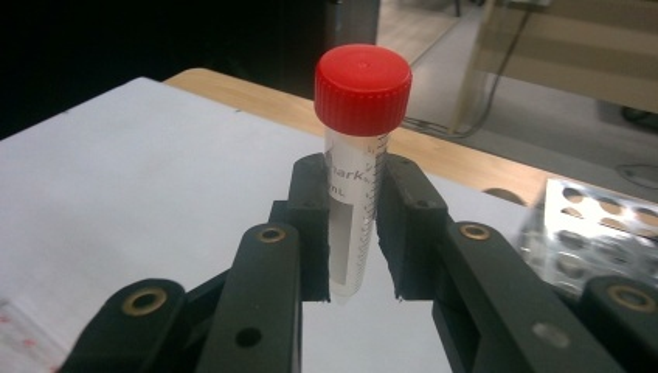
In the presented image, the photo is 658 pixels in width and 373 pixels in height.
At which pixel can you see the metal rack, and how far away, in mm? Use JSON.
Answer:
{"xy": [596, 233], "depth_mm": 221}

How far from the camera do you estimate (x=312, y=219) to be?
77 mm

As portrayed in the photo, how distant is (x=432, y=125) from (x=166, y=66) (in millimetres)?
1202

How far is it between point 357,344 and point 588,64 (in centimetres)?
138.4

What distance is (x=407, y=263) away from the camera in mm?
80

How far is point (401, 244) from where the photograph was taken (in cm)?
8.1

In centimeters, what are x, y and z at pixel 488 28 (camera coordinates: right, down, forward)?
(59.8, -59.1, 125.7)

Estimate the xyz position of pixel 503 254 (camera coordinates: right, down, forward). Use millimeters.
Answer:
(34, 13, 65)

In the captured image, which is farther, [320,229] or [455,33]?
[455,33]

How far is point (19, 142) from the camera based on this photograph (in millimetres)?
405

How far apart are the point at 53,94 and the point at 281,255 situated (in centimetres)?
100.8

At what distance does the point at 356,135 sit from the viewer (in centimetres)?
7.2

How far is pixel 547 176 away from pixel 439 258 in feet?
1.321

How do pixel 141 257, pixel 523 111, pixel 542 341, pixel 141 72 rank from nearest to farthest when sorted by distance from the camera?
pixel 542 341
pixel 141 257
pixel 141 72
pixel 523 111

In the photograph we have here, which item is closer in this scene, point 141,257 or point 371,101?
point 371,101

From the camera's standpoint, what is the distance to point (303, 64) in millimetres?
1480

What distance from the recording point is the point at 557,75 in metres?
1.224

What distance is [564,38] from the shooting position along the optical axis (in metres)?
1.140
